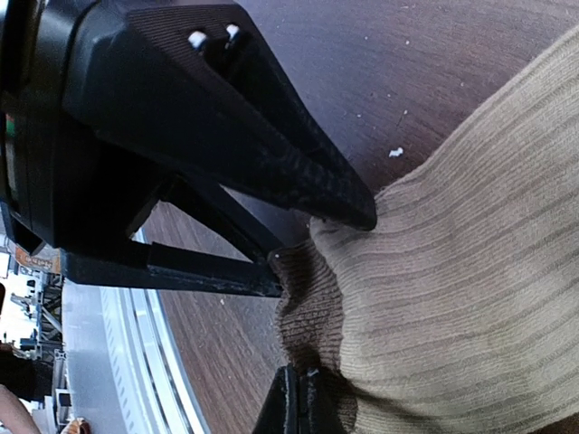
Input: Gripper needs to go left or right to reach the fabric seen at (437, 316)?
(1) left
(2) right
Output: 2
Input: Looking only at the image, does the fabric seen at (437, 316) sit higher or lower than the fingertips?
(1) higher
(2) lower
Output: 1
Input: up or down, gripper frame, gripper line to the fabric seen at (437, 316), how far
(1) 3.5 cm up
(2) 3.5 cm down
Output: 1
